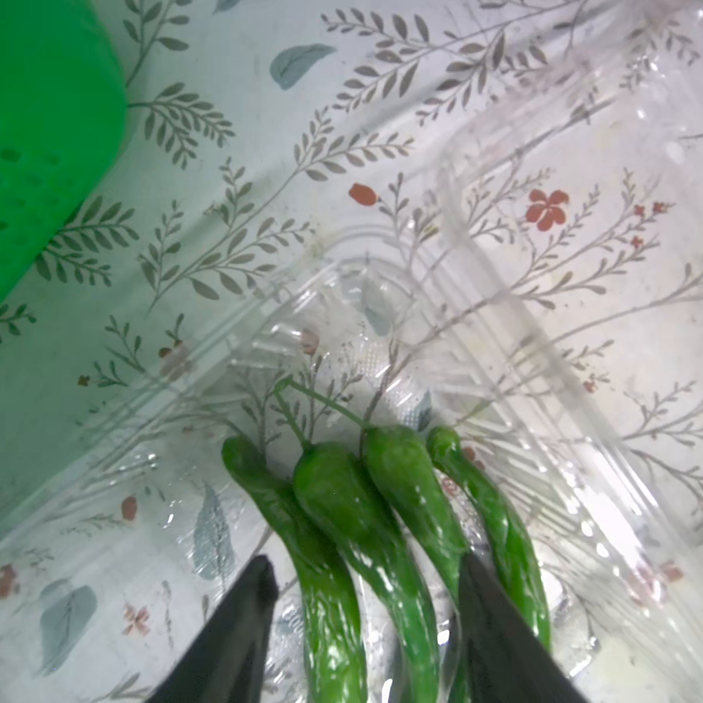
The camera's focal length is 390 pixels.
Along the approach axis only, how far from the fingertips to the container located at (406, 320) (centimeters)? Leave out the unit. 6.5
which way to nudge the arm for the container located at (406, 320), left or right right
